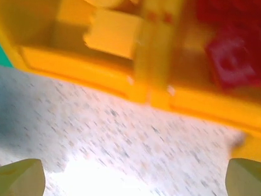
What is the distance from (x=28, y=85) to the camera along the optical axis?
247 mm

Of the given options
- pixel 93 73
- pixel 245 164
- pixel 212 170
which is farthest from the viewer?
pixel 212 170

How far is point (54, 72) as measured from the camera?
198mm

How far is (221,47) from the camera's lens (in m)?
0.149

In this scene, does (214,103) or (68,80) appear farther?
(68,80)

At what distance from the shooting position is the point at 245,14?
159 mm

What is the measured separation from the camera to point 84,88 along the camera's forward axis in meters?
0.233

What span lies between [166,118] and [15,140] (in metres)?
0.155

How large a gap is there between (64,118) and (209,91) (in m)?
0.141

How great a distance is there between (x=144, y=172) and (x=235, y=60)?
12.7cm

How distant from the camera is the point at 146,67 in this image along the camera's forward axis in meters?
0.147

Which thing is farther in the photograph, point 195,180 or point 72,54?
point 195,180

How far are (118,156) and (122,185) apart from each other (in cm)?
2.7

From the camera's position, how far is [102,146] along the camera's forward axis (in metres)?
0.231

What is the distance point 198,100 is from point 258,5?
2.86 inches

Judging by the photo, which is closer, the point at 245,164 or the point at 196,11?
the point at 245,164

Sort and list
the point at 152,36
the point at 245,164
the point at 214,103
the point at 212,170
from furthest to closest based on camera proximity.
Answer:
1. the point at 212,170
2. the point at 214,103
3. the point at 152,36
4. the point at 245,164

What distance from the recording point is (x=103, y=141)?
0.231 metres

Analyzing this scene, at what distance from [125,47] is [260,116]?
10.3 cm

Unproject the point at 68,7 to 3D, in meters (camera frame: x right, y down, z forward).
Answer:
(-0.059, -0.086, 0.227)

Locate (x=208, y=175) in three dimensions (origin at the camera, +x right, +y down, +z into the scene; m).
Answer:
(0.065, 0.064, 0.210)

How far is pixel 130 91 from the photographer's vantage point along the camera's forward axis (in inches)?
6.92

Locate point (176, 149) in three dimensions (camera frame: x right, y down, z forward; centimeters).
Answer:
(4.0, 4.4, 21.5)
